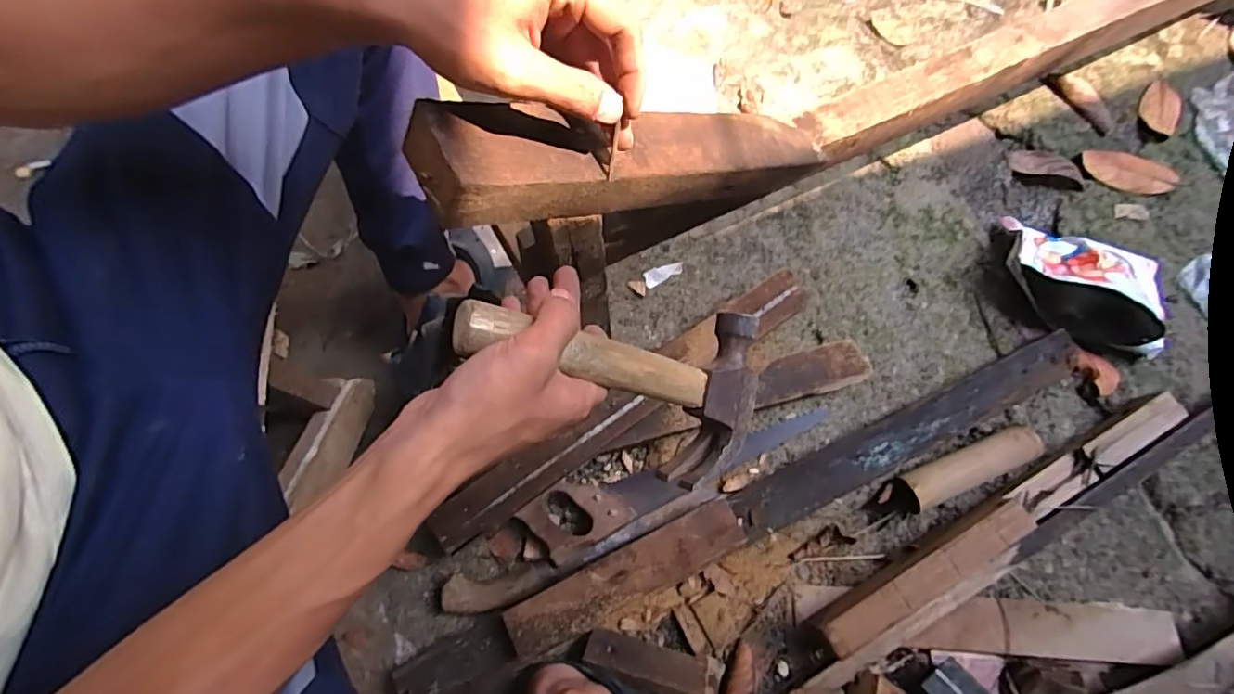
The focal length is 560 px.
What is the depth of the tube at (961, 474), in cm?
71.5
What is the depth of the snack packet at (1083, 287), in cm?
76.9
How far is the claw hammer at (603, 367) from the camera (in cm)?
34.4
